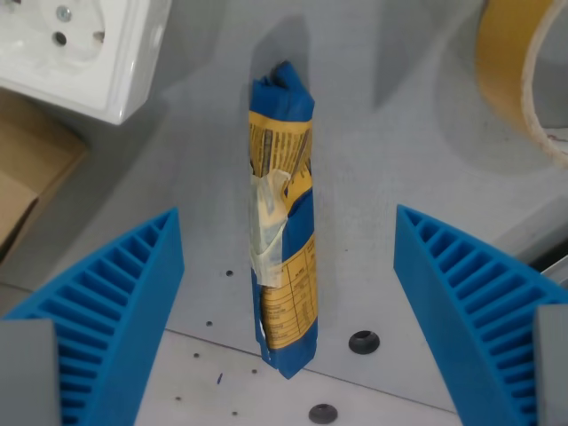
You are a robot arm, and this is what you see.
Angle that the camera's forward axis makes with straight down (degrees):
27
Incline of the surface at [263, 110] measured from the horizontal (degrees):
57
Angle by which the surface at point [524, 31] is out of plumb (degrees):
0
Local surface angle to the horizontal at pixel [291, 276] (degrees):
45
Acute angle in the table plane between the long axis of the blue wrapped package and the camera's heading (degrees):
1
